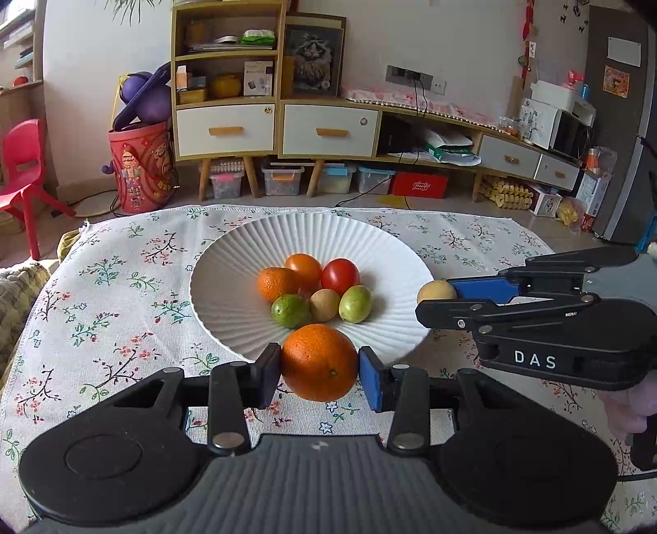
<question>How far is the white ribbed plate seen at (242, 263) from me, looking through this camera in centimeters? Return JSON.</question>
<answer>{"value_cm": 28.5}</answer>
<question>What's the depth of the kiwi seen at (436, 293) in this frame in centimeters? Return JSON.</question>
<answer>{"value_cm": 18.4}</answer>
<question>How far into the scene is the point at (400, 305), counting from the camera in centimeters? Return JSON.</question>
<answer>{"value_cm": 25.6}</answer>
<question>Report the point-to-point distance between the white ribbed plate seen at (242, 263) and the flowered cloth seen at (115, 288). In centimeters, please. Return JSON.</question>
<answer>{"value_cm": 14.1}</answer>
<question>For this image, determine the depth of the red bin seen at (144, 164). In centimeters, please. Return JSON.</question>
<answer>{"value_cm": 96.2}</answer>
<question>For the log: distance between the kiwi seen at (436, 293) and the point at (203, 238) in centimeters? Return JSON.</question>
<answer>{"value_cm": 27.2}</answer>
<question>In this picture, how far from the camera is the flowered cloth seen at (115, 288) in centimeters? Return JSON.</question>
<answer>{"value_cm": 26.5}</answer>
